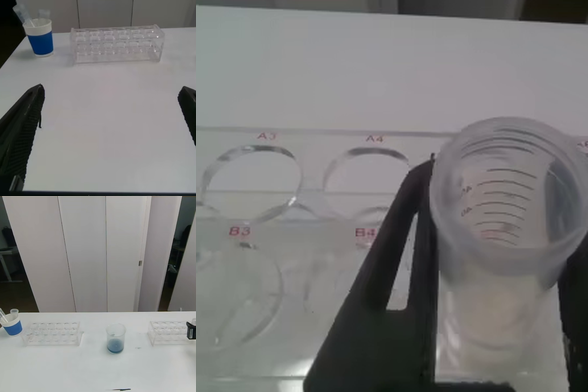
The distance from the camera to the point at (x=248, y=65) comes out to 26.1 cm.
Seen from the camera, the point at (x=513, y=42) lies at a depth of 27.0 cm.
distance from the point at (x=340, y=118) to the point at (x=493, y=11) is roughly 80.8 cm
